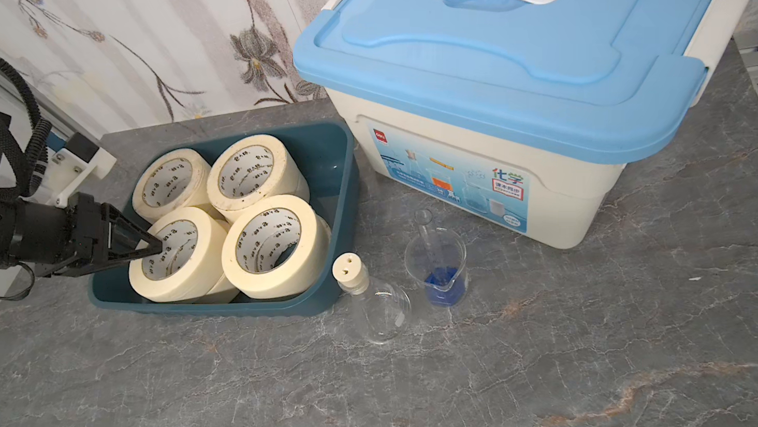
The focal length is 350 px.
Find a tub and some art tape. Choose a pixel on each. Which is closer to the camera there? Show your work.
Tub: at (508, 96), depth: about 24.1 cm
Art tape: at (288, 280), depth: about 36.7 cm
Compare the depths: 24.1 < 36.7
Closer to the camera: tub
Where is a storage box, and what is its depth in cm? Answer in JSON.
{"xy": [213, 308], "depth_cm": 39.1}
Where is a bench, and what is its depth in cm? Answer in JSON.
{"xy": [401, 418], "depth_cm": 34.3}
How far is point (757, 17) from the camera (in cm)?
41.2
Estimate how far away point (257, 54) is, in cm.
56.7
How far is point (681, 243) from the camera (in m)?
0.34
